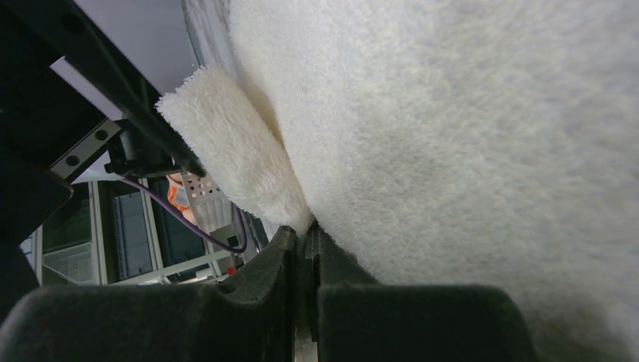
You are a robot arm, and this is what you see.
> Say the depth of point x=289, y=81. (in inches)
About 4.8in
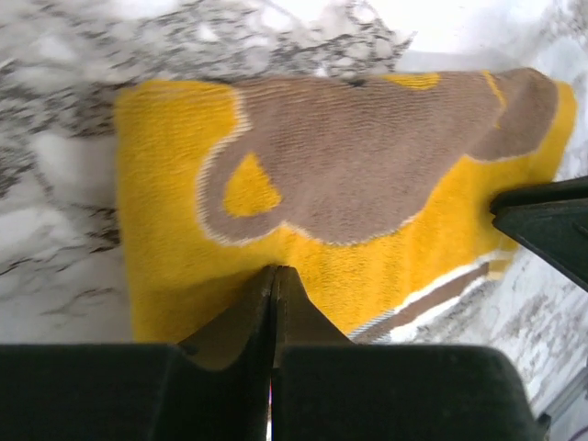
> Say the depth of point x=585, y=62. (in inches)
About 12.2in
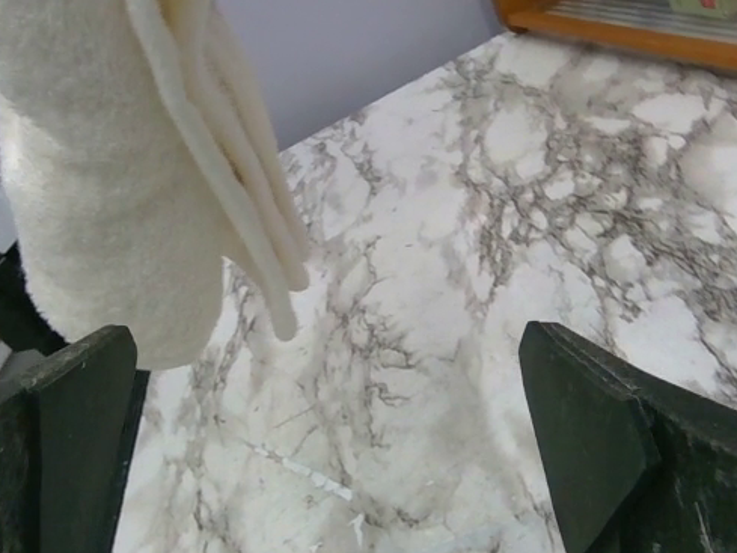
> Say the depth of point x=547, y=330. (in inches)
About 5.3in
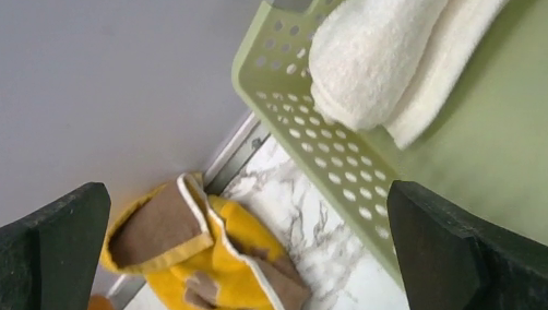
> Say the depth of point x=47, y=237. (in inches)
About 4.2in
